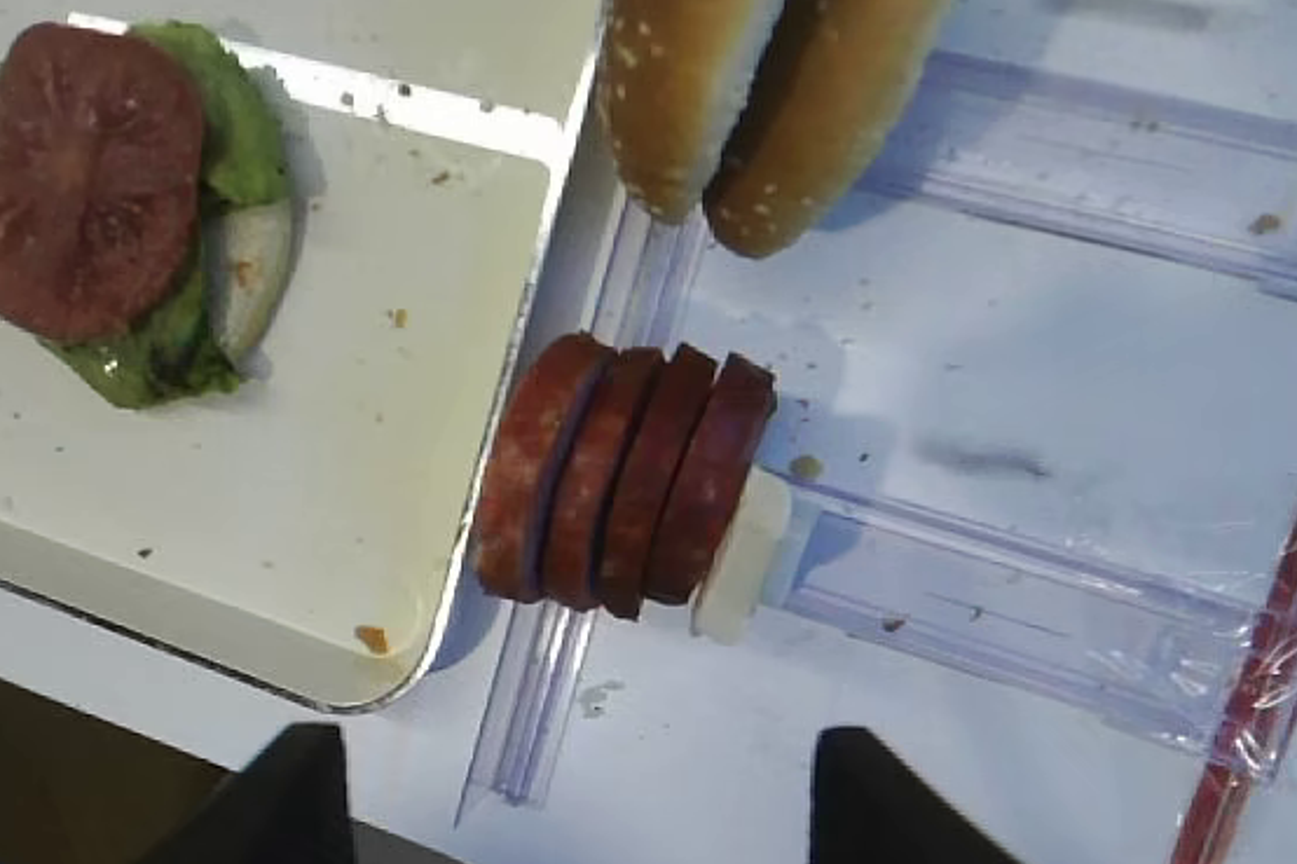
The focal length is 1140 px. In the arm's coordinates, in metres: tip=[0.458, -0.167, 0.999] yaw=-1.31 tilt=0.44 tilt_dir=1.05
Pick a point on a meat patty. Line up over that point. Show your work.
Meat patty: at (85, 160)
Spot straight below the gripper: (804, 575)
Gap right in the image: about -0.184 m
Gap up in the image: about 0.107 m
Image right, in the arm's axes = (cos(yaw), sin(yaw)) = (cos(-1.31), sin(-1.31)) = (0.258, -0.966)
Image up, in the arm's axes = (-sin(yaw), cos(yaw)) = (0.966, 0.258)
Move = gap right * image right + gap up * image up = -0.184 * (0.258, -0.966) + 0.107 * (0.966, 0.258) = (0.056, 0.205) m
New position = tip + move = (0.458, -0.167) + (0.056, 0.205) = (0.514, 0.038) m
Length of the move = sqrt(0.056^2 + 0.205^2) = 0.213 m
Lined up before the move (within 0.02 m)? 0.213 >= 0.02, so no
